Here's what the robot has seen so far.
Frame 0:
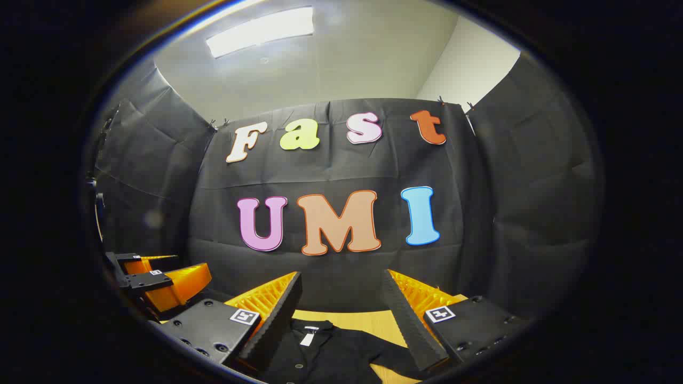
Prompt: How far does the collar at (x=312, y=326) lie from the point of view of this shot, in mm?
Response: 521

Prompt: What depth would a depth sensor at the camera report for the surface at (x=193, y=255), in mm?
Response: 764

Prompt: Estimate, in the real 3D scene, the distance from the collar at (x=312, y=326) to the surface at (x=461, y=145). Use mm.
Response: 1229

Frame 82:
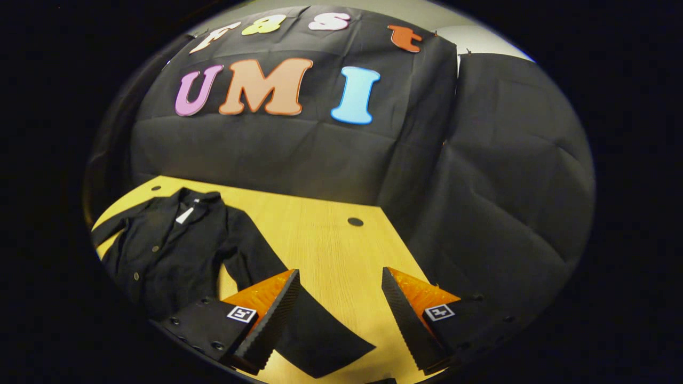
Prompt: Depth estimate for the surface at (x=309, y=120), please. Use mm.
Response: 566

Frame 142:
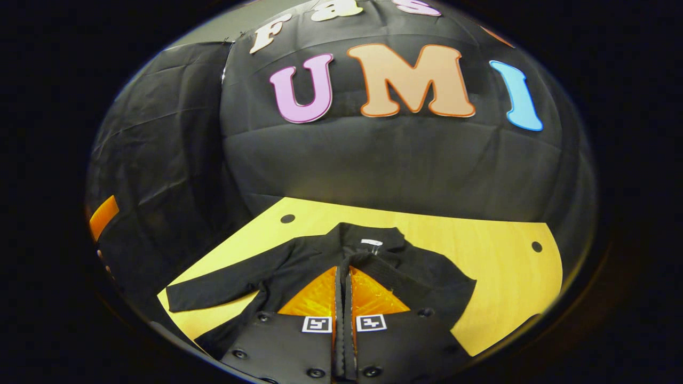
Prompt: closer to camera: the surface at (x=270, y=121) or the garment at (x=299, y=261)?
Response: garment at (x=299, y=261)

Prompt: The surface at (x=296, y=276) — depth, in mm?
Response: 340

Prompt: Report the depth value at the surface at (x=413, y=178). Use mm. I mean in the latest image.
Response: 506

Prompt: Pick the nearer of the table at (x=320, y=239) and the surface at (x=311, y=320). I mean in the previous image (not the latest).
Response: surface at (x=311, y=320)

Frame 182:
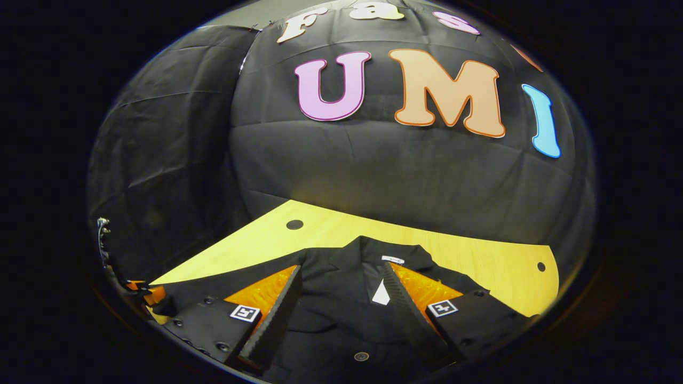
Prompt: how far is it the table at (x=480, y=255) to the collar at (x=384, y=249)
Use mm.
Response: 278

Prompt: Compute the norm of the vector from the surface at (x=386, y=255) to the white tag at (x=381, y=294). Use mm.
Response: 115

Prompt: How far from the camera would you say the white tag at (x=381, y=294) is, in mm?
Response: 279

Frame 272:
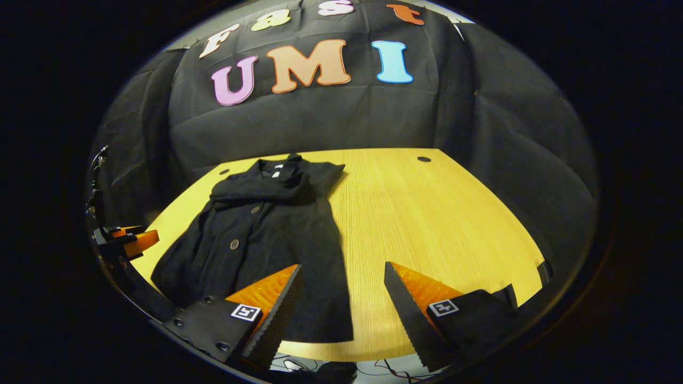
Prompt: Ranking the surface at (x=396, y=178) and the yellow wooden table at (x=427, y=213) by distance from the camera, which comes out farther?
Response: surface at (x=396, y=178)

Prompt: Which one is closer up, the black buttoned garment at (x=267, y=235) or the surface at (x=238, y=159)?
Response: black buttoned garment at (x=267, y=235)

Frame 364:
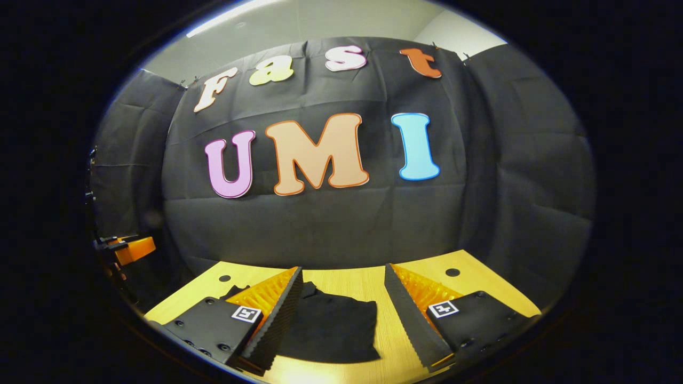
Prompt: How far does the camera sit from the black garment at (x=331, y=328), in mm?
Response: 315

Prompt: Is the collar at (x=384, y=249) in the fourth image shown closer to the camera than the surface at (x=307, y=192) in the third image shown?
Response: Yes.

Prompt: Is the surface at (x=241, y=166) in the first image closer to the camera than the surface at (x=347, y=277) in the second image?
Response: No.

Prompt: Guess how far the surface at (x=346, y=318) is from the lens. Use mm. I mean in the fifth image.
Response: 170

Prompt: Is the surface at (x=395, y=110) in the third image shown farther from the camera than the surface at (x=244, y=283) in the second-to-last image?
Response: Yes.

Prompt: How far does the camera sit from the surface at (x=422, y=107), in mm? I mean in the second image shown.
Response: 579

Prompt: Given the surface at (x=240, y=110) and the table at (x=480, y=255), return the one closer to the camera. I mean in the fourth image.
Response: table at (x=480, y=255)

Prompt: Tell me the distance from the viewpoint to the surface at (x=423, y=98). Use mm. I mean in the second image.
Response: 559

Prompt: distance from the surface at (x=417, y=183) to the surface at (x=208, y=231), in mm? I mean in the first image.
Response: 1134

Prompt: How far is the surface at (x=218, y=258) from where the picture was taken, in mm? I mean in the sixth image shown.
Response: 676

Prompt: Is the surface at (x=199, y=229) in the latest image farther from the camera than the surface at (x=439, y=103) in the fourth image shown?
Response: Yes.

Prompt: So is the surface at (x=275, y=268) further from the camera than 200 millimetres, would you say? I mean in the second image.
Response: Yes.

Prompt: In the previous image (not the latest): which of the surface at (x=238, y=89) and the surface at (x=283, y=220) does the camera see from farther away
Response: surface at (x=238, y=89)

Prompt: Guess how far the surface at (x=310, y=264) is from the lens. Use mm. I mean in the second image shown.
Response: 335

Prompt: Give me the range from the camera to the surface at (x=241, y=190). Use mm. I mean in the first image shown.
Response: 829

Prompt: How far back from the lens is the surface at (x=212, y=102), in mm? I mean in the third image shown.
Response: 595

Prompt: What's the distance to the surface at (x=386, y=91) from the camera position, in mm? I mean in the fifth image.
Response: 571

